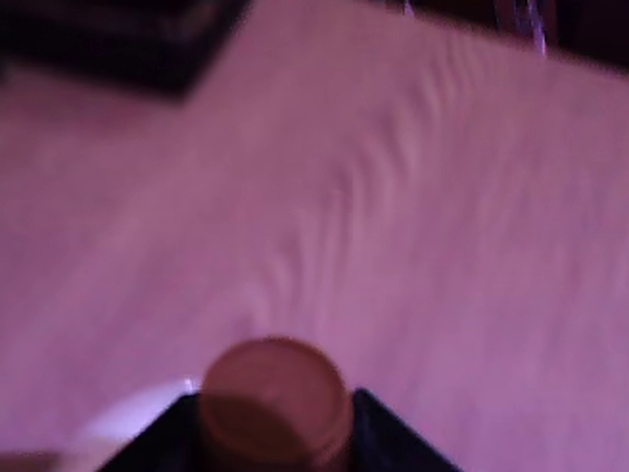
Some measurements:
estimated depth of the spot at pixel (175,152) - 374 mm
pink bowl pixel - Not found
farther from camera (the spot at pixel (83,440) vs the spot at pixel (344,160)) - The spot at pixel (344,160)
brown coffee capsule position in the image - (277,461)
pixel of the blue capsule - Can't see any blue capsule
